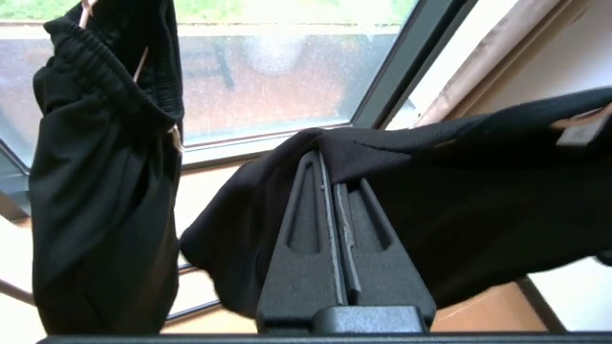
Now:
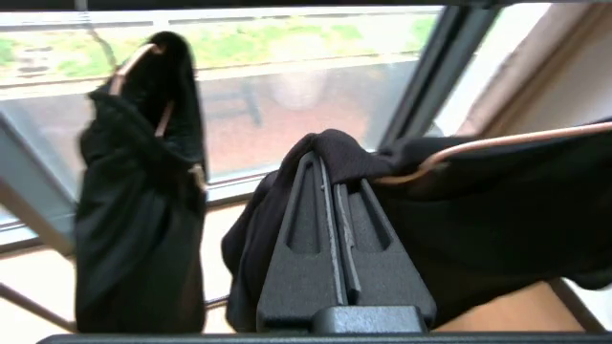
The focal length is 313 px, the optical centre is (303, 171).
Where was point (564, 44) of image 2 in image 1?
[540, 26]
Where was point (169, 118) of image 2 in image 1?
[142, 67]
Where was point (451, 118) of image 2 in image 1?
[425, 93]
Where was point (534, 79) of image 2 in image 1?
[508, 59]
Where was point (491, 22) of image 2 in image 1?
out of view
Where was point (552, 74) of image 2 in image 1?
[525, 55]
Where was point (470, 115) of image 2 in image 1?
[445, 91]
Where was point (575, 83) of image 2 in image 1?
[543, 66]
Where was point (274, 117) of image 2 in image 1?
[249, 80]
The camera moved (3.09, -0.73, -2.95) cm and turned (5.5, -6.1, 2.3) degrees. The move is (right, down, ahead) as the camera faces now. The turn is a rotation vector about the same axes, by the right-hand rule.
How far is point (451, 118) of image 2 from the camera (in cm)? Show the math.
In image 1: (425, 93)
Lens distortion: small
With the camera's turn undone = (425, 93) rotated by (-5.5, 6.1, -2.3) degrees = (459, 116)
Disparity in x = 459 - 451 = 8 px, too small to triangulate
Depth ≈ 161.1 cm
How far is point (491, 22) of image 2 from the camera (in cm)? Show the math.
In image 1: out of view, so can't triangulate
Depth ≈ 115.9 cm
